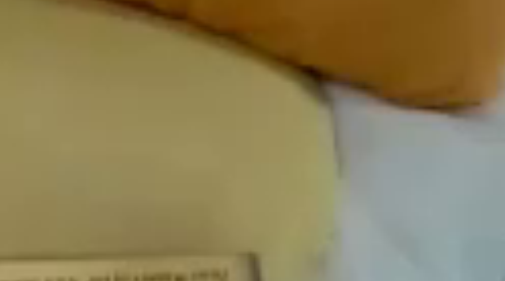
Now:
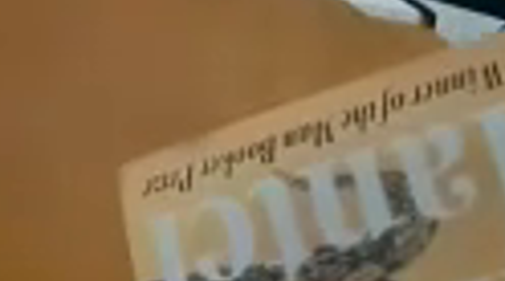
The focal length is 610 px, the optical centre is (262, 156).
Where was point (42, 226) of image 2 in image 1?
out of view
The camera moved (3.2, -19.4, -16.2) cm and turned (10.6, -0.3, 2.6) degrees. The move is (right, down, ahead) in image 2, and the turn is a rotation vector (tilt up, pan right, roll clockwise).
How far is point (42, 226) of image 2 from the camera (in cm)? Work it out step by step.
In image 1: out of view, so can't triangulate
Estimated depth: about 45.1 cm
